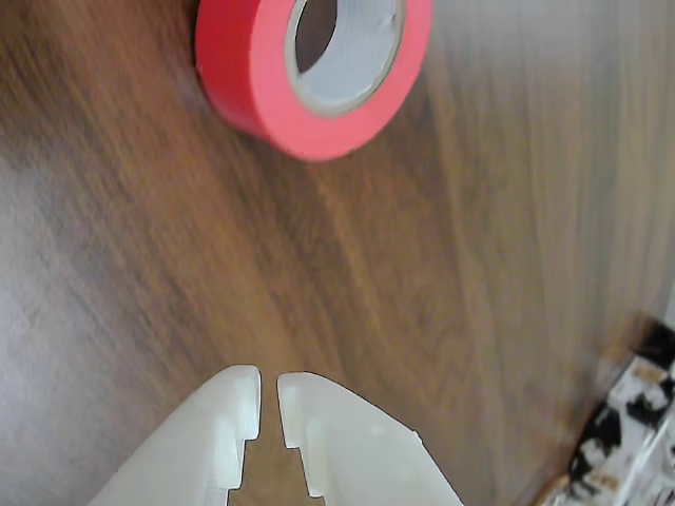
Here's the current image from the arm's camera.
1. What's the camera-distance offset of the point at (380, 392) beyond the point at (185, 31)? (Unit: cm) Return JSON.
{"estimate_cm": 13.1}
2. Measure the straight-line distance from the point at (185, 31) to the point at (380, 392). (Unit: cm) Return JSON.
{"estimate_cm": 30.4}
